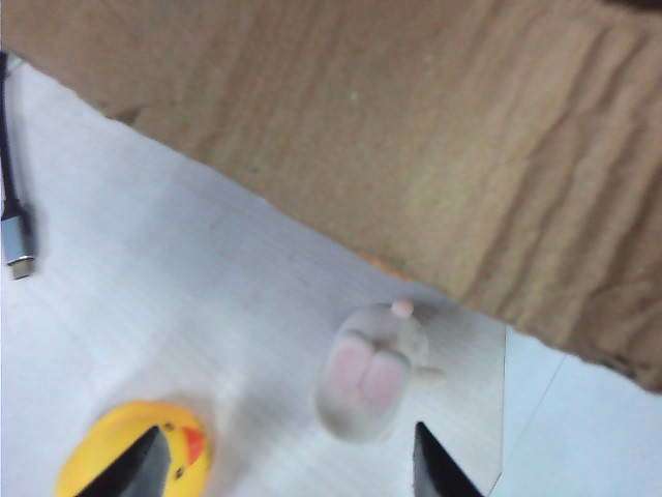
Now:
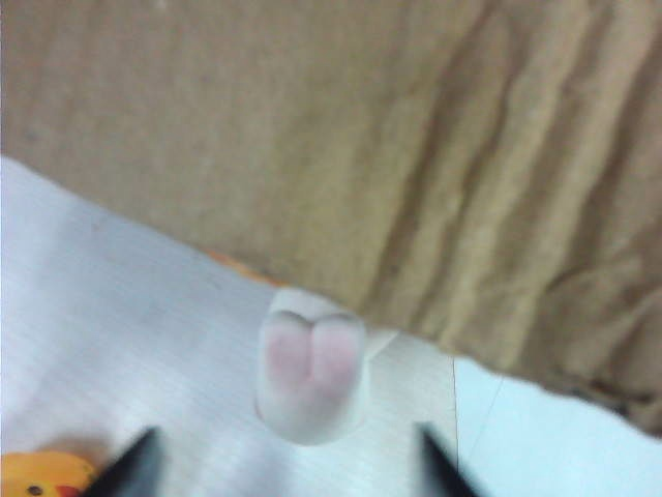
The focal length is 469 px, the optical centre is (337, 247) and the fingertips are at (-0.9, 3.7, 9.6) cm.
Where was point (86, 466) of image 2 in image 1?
[198, 419]
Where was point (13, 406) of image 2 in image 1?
[139, 364]
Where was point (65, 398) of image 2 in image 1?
[180, 362]
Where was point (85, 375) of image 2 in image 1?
[197, 345]
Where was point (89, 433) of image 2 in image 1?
[198, 393]
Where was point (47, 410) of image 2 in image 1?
[164, 370]
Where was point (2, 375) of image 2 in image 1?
[130, 338]
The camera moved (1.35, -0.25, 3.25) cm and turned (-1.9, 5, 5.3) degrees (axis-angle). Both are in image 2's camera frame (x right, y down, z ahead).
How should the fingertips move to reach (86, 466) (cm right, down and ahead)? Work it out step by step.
Same point in image 1: (198, 419)
Lens distortion: small
Corrected for the turn = (198, 419) rotated by (1.9, -5, -5.3) degrees = (171, 420)
Shift in x = 171 − 86 = 85 px
Pixels from centre = 171 − 337 = -166 px
Depth = (focal length × move right − pixels from centre × move ahead) ÷ shift = (469 × 1.35 − (-166) × 3.25) ÷ 85 = (633.15 − (-539.5)) ÷ 85 = 1172.65 ÷ 85 = 13.8 cm
Right of the camera = (x − centre x) × depth ÷ focal length = (86 − 337) × 13.8 ÷ 469 = -7.4 cm
Down from the camera = (y − centre y) × depth ÷ focal length = (466 − 247) × 13.8 ÷ 469 = 6.4 cm
From the fingertips = (right, down, depth) − fingertips = (-7.4, 6.4, 13.8) − (-0.9, 3.7, 9.6) = (-6.5, 2.7, 4.2) cm
If I closed now, would that point be between the fingertips? no
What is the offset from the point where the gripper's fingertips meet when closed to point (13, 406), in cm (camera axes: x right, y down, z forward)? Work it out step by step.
Same point in image 1: (139, 364)
Lens distortion: small
Corrected for the turn = (139, 364) rotated by (1.9, -5, -5.3) degrees = (102, 372)
Shift in x = 102 − 13 = 89 px
Pixels from centre = 102 − 337 = -235 px
Depth = (focal length × move right − pixels from centre × move ahead) ÷ shift = (469 × 1.35 − (-235) × 3.25) ÷ 89 = (633.15 − (-763.75)) ÷ 89 = 1396.9 ÷ 89 = 15.7 cm
Right of the camera = (x − centre x) × depth ÷ focal length = (13 − 337) × 15.7 ÷ 469 = -10.8 cm
Down from the camera = (y − centre y) × depth ÷ focal length = (406 − 247) × 15.7 ÷ 469 = 5.3 cm
From the fingertips = (right, down, depth) − fingertips = (-10.8, 5.3, 15.7) − (-0.9, 3.7, 9.6) = (-9.9, 1.6, 6.1) cm
If I closed now, would that point be between the fingertips? no
